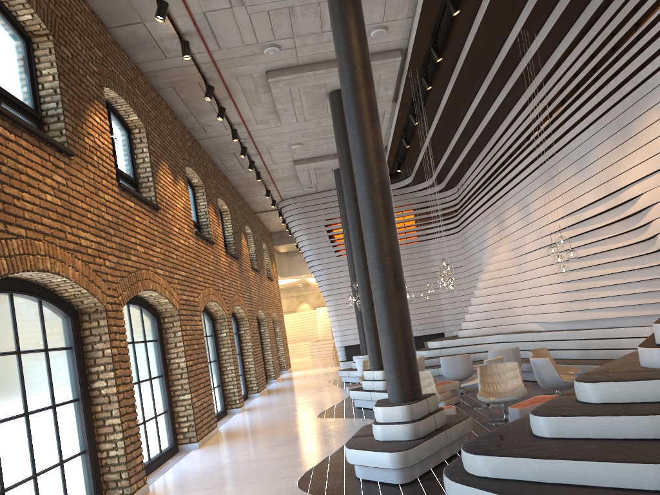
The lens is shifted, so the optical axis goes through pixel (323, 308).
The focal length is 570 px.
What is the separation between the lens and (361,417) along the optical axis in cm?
988

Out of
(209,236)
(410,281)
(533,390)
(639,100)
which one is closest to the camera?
(639,100)

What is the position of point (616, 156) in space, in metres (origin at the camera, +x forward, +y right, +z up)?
(7.57, 3.90, 2.03)

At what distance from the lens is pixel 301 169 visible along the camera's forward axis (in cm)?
1554

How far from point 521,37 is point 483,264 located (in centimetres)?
713

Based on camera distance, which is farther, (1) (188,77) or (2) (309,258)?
(2) (309,258)

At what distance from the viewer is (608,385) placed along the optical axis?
4307mm

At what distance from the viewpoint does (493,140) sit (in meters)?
13.0

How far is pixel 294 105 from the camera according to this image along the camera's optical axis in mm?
11093

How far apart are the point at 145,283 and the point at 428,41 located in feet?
19.4

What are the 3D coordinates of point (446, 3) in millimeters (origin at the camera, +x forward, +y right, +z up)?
(8002, 1740, 4301)

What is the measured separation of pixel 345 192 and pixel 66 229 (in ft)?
19.5

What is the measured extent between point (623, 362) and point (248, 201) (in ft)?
49.8

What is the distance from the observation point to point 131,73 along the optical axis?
8623mm

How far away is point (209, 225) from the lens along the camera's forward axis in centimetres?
1269

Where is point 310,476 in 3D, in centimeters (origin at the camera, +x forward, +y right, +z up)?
(641, -14, -189)

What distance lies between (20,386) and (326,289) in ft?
48.0

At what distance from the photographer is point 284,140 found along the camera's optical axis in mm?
13455

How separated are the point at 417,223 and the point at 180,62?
10962mm

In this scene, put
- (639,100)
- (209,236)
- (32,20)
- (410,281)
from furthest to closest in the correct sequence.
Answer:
(410,281), (209,236), (639,100), (32,20)

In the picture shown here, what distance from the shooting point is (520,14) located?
839 centimetres

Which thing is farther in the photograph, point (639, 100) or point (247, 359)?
point (247, 359)

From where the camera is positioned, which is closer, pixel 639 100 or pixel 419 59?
pixel 639 100
